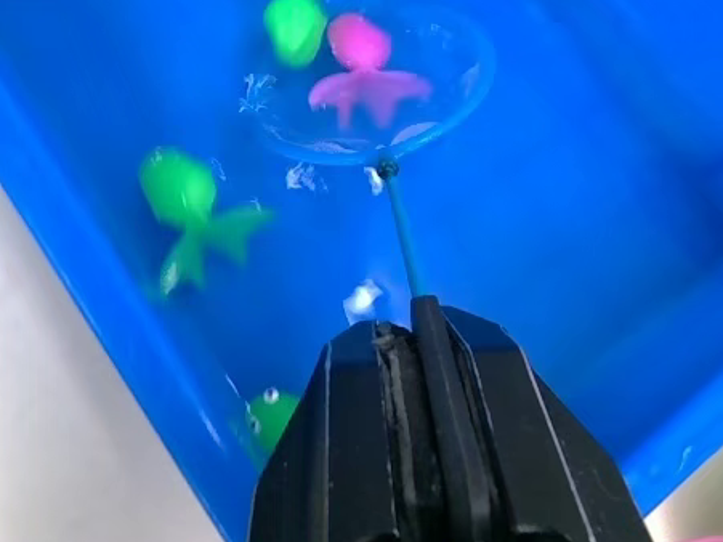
**I'm trying to tell which is farther from the camera, the pink fish at (367, 79) or the surface at (188, 387).
A. the surface at (188, 387)
B. the pink fish at (367, 79)**
B

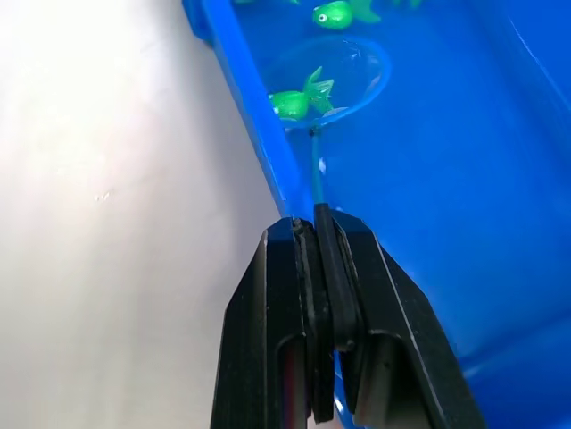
**I'm trying to tell which is farther from the camera, the surface at (108, 154) or the tiny green plastic fish at (296, 101).
A. the tiny green plastic fish at (296, 101)
B. the surface at (108, 154)**
B

